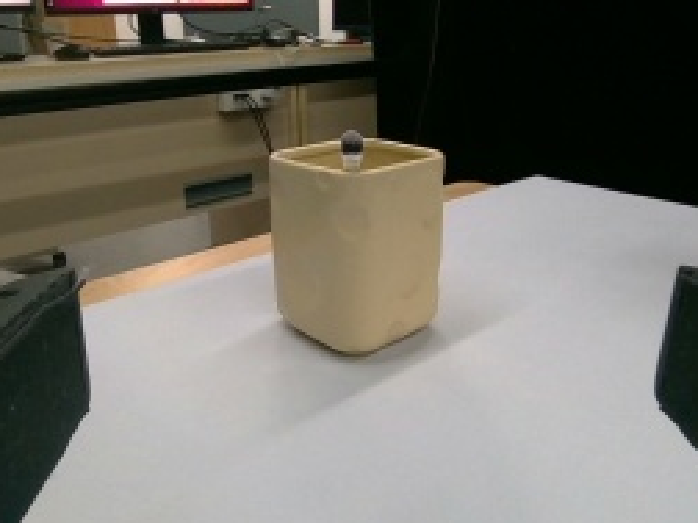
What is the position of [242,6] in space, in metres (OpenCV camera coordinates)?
(-0.325, -0.775, 1.796)

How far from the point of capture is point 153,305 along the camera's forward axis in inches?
16.14

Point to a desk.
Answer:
(37,76)

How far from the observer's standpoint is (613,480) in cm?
25.5

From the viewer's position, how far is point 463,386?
319mm

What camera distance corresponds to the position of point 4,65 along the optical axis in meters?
1.23

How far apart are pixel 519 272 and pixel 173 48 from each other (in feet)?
4.87

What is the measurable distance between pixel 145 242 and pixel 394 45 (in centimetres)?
122.8

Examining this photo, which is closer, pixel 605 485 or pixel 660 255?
pixel 605 485

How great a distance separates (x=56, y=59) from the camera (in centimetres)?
138.3

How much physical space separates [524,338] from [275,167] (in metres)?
0.18

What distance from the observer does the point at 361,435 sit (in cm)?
28.1

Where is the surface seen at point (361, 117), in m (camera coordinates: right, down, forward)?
(0.035, -0.437, 1.829)

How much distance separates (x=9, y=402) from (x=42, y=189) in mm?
1445

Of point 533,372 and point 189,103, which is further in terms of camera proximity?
point 189,103

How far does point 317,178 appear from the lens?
31.0 cm

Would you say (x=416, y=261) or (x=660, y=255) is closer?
(x=416, y=261)

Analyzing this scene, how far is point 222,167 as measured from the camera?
161.3 cm
